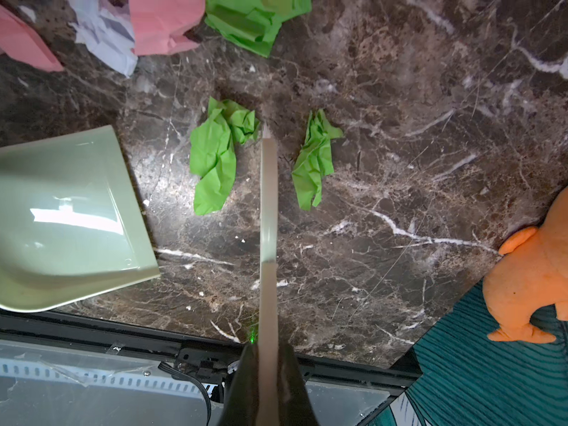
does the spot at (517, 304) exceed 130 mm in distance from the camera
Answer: Yes.
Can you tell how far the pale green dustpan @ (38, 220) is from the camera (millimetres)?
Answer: 186 mm.
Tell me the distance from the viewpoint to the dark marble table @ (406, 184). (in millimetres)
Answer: 242 mm.
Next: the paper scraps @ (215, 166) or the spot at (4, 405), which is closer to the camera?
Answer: The paper scraps @ (215, 166).
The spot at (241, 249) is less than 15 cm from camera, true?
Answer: No.
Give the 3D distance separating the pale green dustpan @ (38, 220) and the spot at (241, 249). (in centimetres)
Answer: 17.6 cm.
